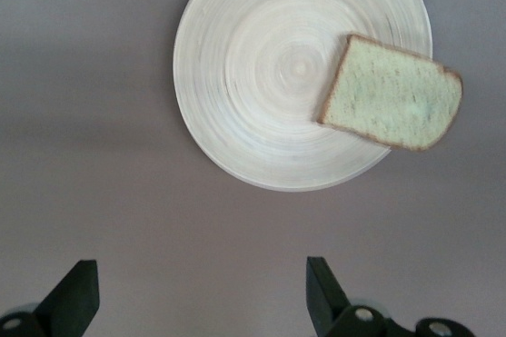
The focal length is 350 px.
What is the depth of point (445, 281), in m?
0.548
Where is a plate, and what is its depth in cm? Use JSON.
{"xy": [269, 19], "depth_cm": 41.3}
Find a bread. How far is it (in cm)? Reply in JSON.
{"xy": [393, 96], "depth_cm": 40.8}
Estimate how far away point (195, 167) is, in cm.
48.3
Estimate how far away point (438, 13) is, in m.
0.433
